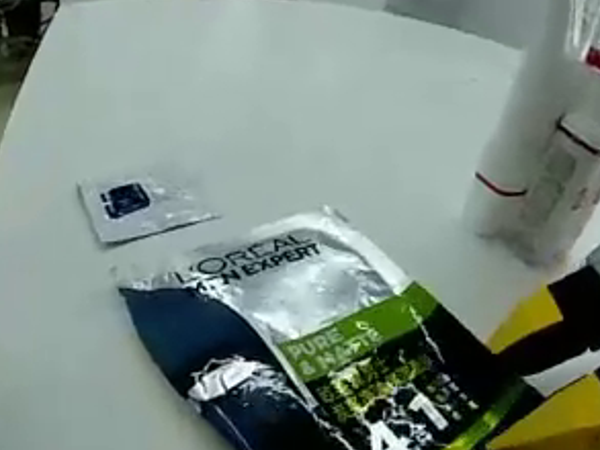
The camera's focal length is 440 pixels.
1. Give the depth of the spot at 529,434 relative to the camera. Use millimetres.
111
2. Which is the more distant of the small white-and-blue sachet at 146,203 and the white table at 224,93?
white table
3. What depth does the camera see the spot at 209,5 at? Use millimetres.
764
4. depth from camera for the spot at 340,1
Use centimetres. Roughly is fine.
236
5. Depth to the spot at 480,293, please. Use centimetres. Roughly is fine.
20
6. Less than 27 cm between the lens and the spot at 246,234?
Yep.
